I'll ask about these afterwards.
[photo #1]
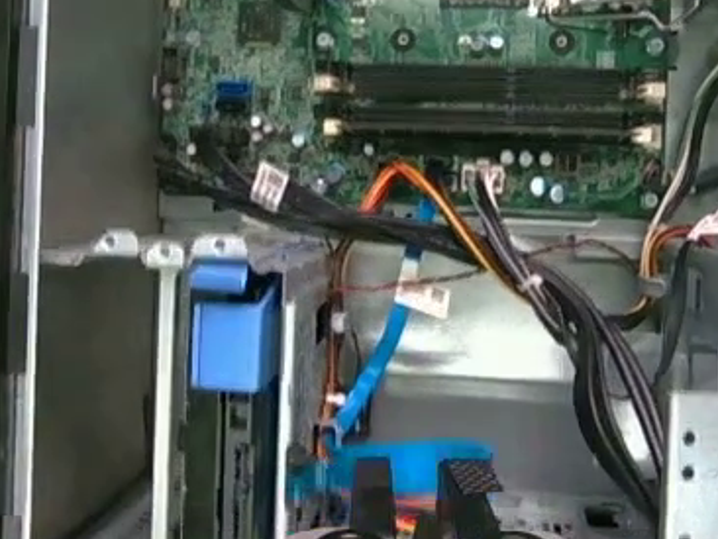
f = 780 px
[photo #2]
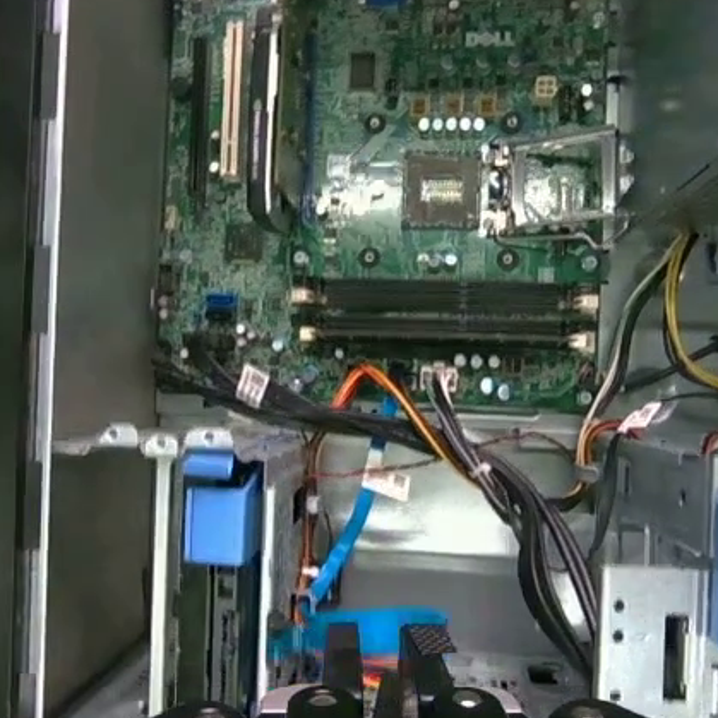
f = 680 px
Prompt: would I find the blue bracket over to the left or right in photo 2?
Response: left

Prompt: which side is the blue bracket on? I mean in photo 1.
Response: left

